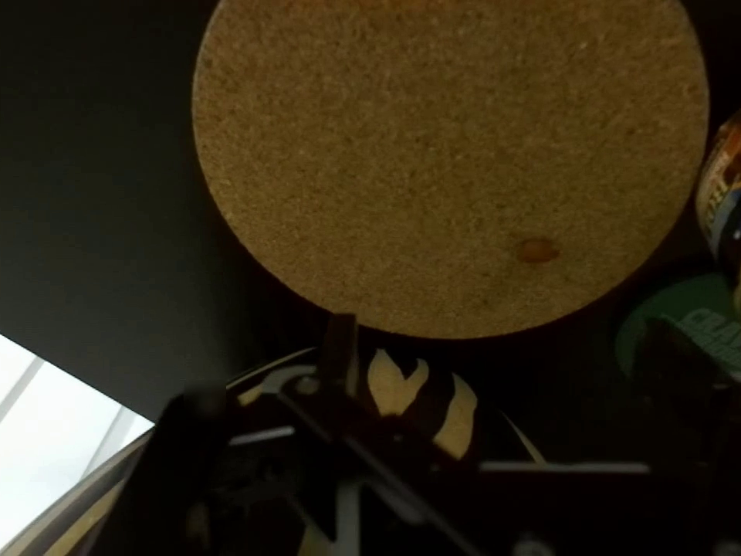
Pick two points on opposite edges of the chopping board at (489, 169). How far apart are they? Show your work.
True size ≈ 17.8 cm
Opposite edges: (202, 169), (697, 169)
Size in pixels = 697 - 202 = 495 px
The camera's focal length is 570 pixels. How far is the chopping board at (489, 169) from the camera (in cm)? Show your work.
Depth = focal length · true size / size in pixels = 570 · 17.8 / 495 = 20.5 cm
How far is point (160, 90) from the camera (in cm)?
20.4
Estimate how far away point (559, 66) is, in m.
0.174
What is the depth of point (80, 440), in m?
0.969
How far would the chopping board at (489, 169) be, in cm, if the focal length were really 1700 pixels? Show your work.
Depth = focal length · true size / size in pixels = 1700 · 17.8 / 495 = 61.1 cm
